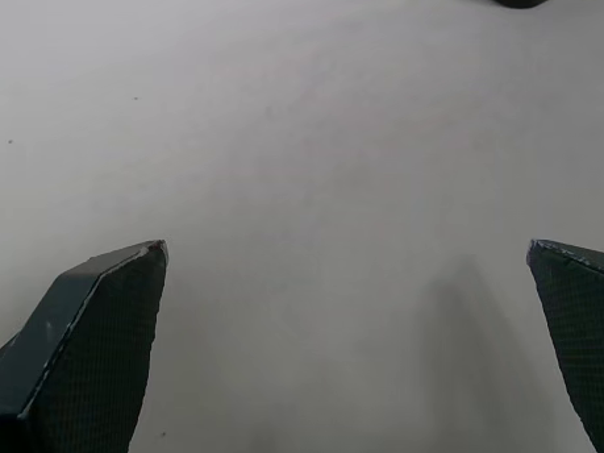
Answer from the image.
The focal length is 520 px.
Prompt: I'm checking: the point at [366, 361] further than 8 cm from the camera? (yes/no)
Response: Yes.

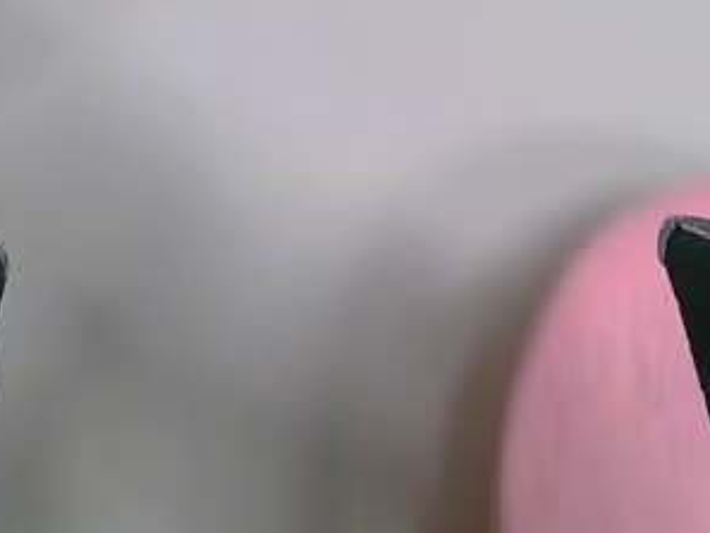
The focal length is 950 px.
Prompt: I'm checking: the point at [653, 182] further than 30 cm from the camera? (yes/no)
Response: No.

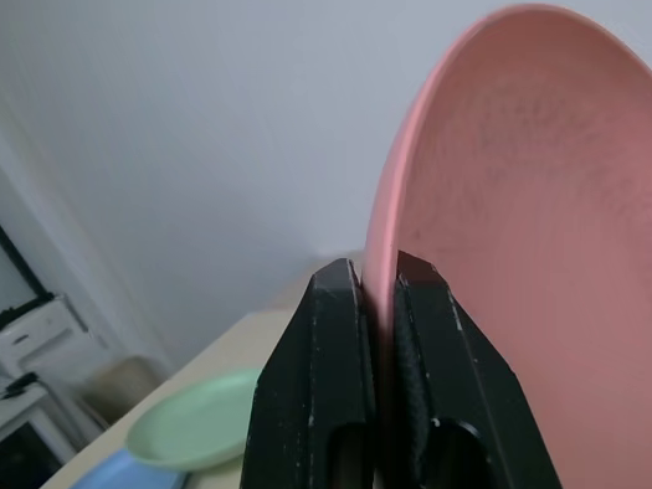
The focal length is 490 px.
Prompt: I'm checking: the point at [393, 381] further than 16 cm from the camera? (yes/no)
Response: No.

